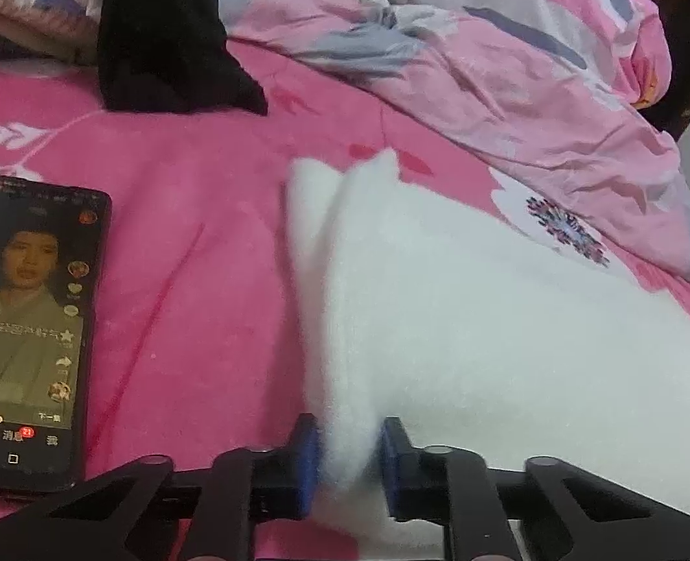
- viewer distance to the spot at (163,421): 16 cm
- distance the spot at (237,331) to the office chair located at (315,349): office chair not visible
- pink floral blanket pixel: (193,251)
